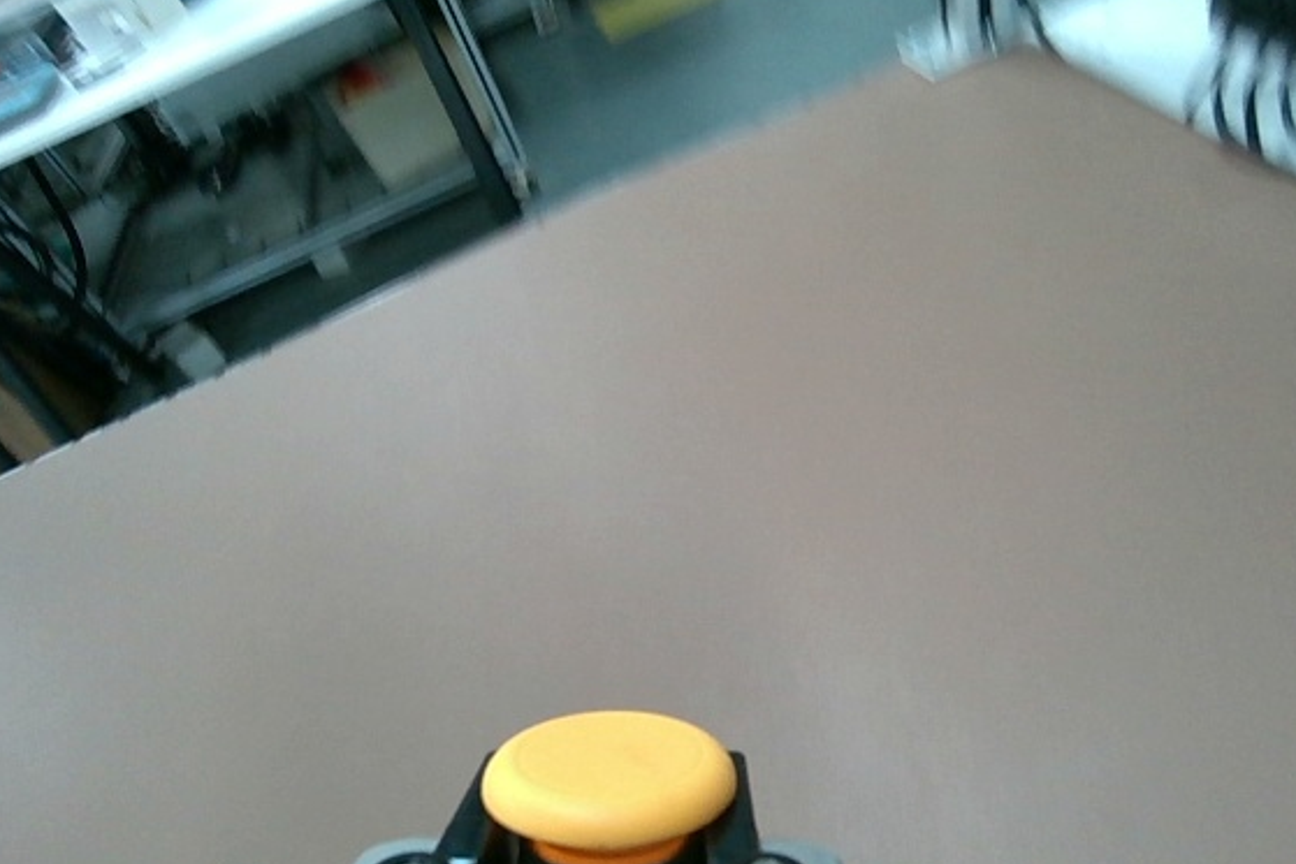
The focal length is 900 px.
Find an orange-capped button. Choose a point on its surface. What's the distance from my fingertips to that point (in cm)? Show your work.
Where the fingertips would meet: pixel (611, 838), depth ≈ 16.4 cm
Orange-capped button: pixel (585, 784), depth ≈ 12.9 cm
Forward = object depth - fingertip depth = 12.9 - 16.4 = -3.5 cm
Right of the fingertips ≈ -0.2 cm
Down from the fingertips ≈ -2.1 cm
Straight-line distance = sqrt(forward^2 + right^2 + down^2) = sqrt((-3.5)^2 + (-0.2)^2 + (-2.1)^2) = 4.1 cm
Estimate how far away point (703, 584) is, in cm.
39.2
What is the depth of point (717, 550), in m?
0.40
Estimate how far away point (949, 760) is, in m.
0.31
